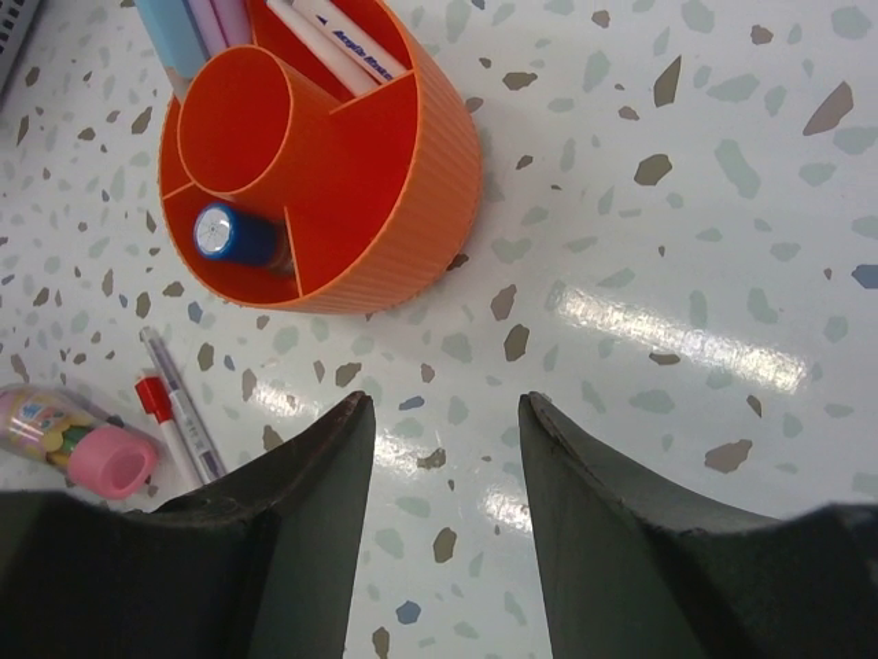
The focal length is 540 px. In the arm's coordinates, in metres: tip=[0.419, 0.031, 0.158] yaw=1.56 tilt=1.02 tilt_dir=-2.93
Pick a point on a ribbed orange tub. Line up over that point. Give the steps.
Ribbed orange tub: pixel (371, 177)
Spot straight below the gripper: (544, 399)
Offset right in the image ≈ -0.071 m
Offset up in the image ≈ 0.107 m
Image right, in the arm's axes = (cos(yaw), sin(yaw)) = (cos(1.56), sin(1.56)) = (0.011, 1.000)
Image up, in the arm's axes = (-sin(yaw), cos(yaw)) = (-1.000, 0.011)
Move = offset right × image right + offset up × image up = -0.071 × (0.011, 1.000) + 0.107 × (-1.000, 0.011) = (-0.108, -0.070) m
Goal = tip + move = (0.419, 0.031) + (-0.108, -0.070) = (0.311, -0.039) m
Distance to move = √((-0.108)² + (-0.070)²) = 0.129 m
Already lined up (within 0.02 m)? 0.129 ≥ 0.02, so no
